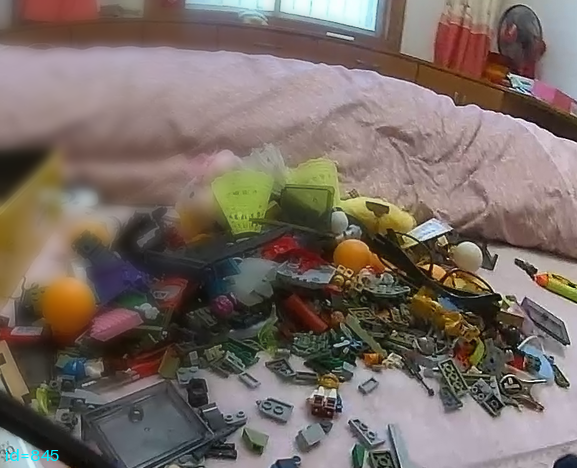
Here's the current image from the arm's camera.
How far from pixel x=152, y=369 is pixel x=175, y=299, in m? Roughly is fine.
0.06

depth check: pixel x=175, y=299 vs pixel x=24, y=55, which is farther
pixel x=24, y=55

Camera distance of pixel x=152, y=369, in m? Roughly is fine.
0.27

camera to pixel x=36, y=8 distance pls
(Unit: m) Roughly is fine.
1.92

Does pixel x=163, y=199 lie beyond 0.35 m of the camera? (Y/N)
Y

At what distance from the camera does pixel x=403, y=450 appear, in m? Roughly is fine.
0.25

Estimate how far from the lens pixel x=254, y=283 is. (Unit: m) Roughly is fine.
0.34

